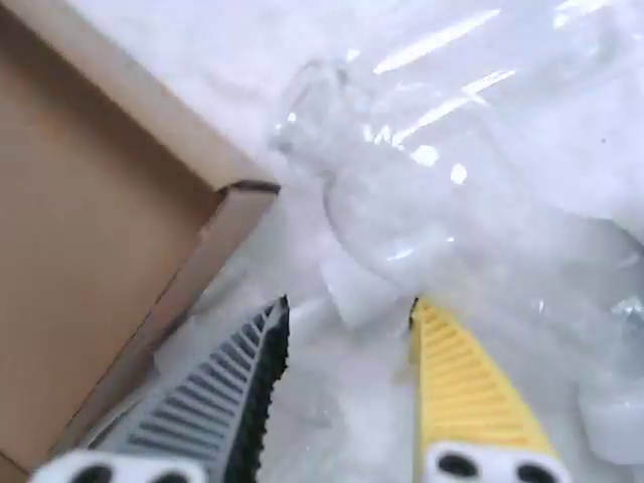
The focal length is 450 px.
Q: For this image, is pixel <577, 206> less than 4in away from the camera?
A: no
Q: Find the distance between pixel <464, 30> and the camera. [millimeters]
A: Around 144mm.
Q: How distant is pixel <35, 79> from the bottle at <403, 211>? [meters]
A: ~0.137m
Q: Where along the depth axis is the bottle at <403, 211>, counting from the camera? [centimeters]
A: Around 14.9cm.
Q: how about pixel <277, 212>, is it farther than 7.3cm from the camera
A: yes
